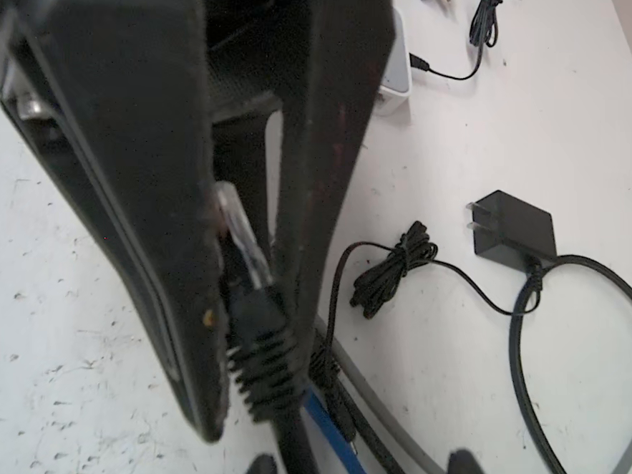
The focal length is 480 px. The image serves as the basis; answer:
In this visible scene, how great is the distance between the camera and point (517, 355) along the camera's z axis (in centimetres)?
28.2

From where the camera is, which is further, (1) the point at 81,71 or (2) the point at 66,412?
(2) the point at 66,412

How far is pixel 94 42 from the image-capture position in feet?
0.205

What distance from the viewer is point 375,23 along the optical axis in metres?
0.088

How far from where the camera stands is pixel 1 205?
190 mm

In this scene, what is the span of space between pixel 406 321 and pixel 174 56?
213 millimetres

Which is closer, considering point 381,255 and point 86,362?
point 86,362

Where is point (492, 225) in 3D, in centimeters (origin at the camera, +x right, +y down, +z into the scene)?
(11.1, -0.7, 28.9)

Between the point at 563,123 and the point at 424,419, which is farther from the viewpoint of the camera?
the point at 563,123

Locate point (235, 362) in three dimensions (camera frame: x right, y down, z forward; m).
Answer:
(-0.015, 0.022, 0.097)

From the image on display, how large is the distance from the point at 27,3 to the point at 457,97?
32.4 cm

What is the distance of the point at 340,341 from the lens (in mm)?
230

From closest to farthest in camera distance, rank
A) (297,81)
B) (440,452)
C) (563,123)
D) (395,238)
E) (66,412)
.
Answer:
1. (297,81)
2. (66,412)
3. (440,452)
4. (395,238)
5. (563,123)

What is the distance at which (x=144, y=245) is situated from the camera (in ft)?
0.255

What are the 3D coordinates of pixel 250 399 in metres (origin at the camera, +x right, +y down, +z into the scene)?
(-0.012, 0.028, 0.096)

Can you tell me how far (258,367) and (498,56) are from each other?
1.235 feet

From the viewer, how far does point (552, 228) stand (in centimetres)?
30.4

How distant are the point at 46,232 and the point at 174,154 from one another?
14.4 cm

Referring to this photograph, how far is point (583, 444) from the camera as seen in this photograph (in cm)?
29.3

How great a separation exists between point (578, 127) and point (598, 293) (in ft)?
0.502

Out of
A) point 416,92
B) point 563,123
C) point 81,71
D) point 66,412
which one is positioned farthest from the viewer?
point 563,123

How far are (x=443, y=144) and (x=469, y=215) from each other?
49 mm

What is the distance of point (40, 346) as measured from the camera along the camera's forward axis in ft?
0.599
